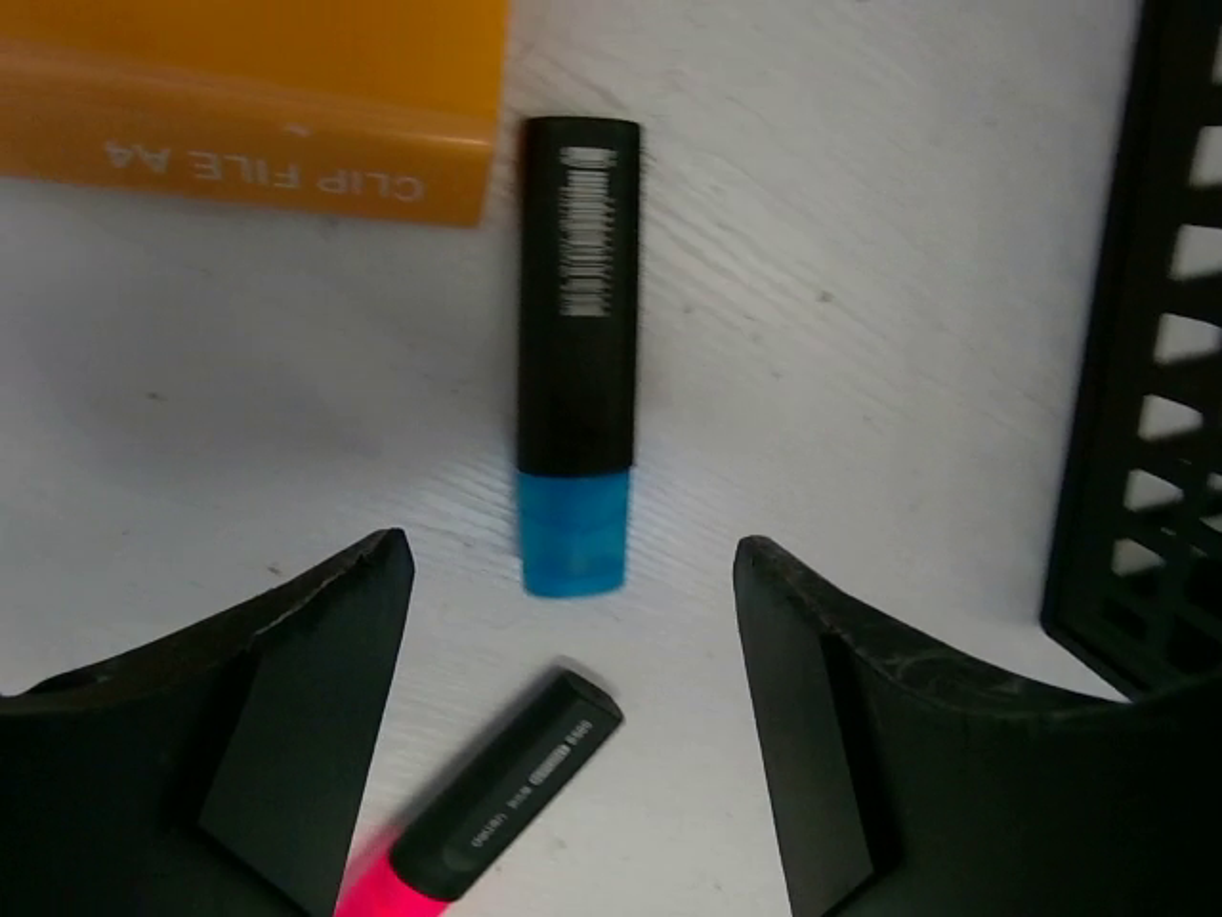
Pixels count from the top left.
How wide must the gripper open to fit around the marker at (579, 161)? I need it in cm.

2.4 cm.

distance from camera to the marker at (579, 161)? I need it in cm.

14.4 cm.

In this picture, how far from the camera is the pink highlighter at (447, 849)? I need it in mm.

203 mm.

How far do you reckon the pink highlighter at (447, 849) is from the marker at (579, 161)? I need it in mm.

178 mm.

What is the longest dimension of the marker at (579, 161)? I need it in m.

0.104 m.

